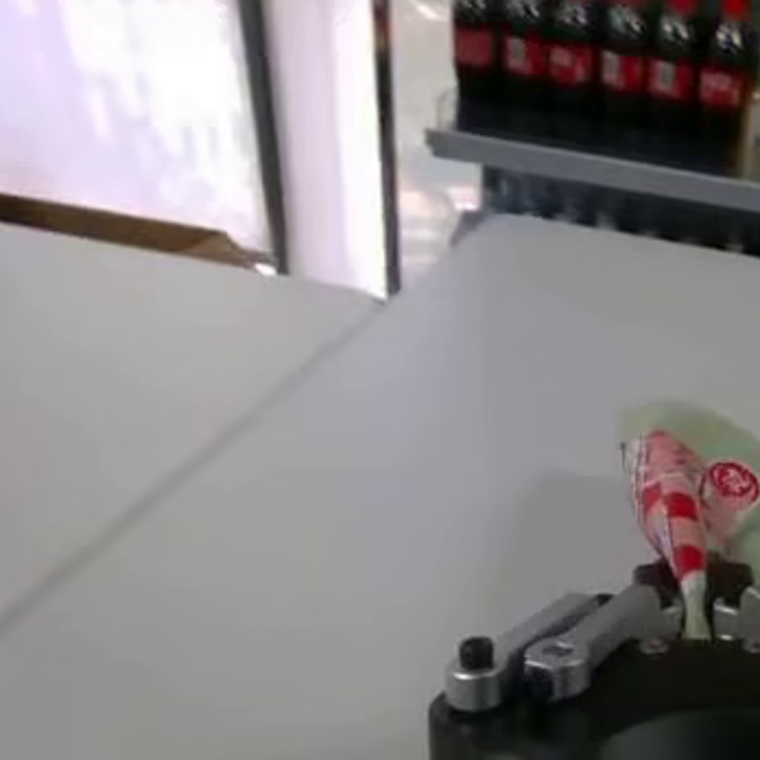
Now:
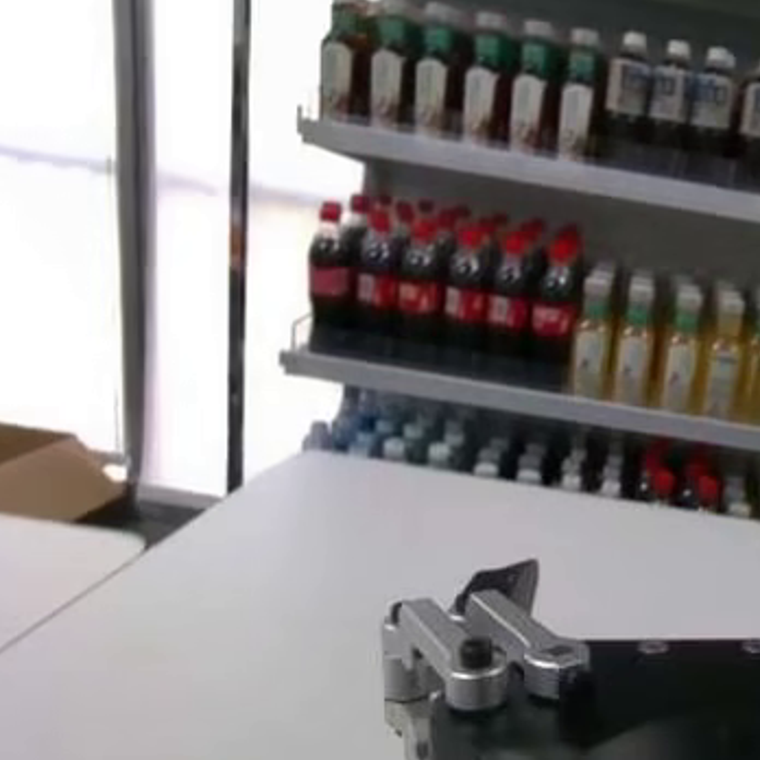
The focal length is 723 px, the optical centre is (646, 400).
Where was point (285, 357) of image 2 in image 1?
[431, 136]
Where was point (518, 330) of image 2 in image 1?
[684, 102]
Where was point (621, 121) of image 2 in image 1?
out of view
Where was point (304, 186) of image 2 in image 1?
out of view
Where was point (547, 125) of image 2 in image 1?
out of view
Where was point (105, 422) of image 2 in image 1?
[250, 219]
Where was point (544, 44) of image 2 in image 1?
out of view
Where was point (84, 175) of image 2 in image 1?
out of view
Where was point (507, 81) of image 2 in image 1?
out of view
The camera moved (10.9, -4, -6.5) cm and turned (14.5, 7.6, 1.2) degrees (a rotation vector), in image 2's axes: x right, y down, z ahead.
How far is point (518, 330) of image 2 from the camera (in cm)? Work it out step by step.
Same point in image 1: (684, 102)
Lens distortion: small
Corrected for the turn = (684, 102) rotated by (-14.5, -7.6, -1.2) degrees = (584, 300)
Shift in x = 584 - 518 = 66 px
Pixels from centre = 584 - 646 = -62 px
Depth = (focal length * move right - pixels from centre * move ahead) / shift = (723 * 10.9 - (-62) * (-6.5)) / 66 = (7880.7 - 403) / 66 = 7477.7 / 66 = 113.3 cm
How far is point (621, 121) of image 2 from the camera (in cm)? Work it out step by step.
Same point in image 1: out of view, so can't triangulate
Depth by eye ≈ 110.4 cm
